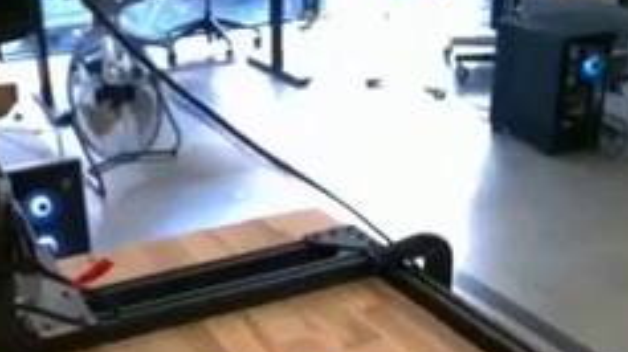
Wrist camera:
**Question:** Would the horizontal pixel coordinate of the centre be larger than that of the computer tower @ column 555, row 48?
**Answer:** no

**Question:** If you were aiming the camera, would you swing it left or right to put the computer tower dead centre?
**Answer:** right

